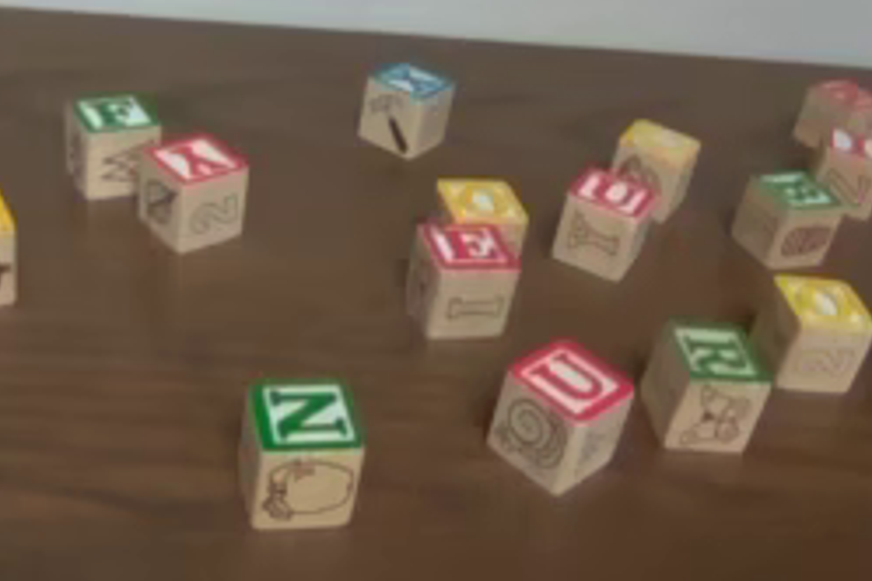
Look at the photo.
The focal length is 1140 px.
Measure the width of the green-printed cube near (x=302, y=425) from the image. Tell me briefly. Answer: Probably around 3.2 cm.
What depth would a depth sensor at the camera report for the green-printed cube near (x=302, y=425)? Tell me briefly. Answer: 31.1 cm or so.
